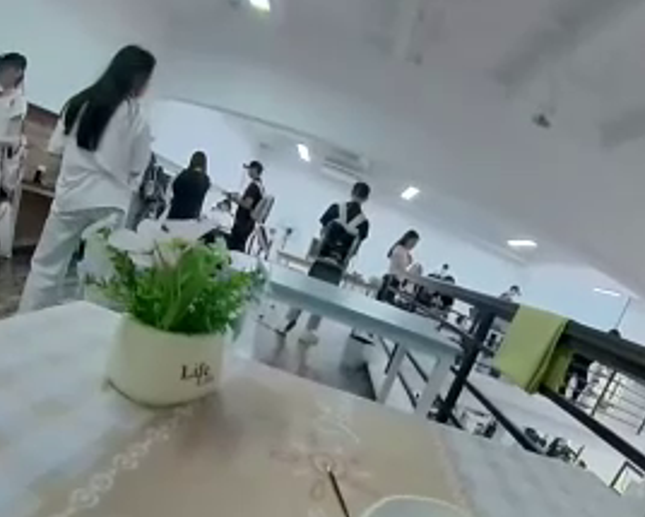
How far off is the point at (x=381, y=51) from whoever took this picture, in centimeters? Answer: ~347.9 cm
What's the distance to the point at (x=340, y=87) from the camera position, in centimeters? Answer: ~357.3 cm
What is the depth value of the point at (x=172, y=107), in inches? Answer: ~151.5 in
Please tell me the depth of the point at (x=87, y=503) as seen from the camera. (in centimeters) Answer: ~17.4 cm
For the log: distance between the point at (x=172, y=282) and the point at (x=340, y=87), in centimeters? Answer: ~366.8 cm
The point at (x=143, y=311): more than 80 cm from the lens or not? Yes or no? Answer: no
